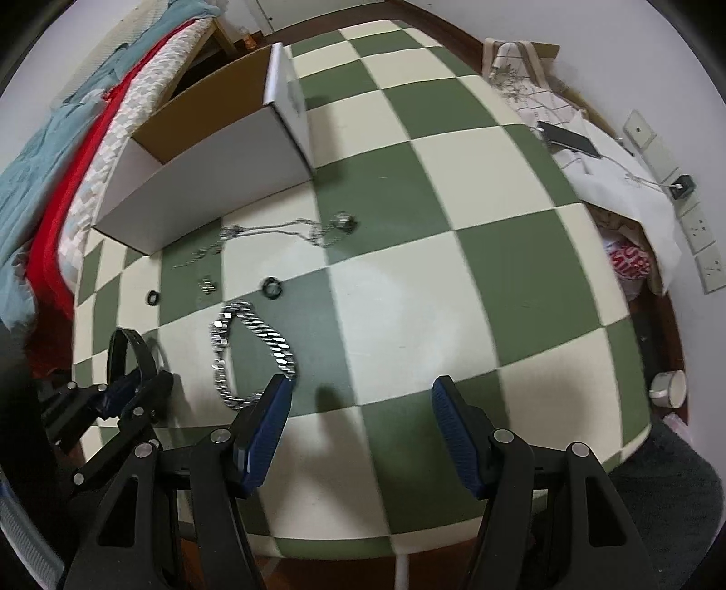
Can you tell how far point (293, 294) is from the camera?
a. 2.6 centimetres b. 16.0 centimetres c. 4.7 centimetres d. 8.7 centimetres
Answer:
b
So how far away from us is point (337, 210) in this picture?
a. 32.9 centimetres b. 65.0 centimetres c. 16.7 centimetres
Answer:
c
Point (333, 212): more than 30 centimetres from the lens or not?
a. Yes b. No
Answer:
b
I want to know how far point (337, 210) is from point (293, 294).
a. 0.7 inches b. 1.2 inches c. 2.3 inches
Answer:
c
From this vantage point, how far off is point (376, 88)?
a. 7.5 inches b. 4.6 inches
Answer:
a
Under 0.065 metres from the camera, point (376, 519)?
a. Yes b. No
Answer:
b
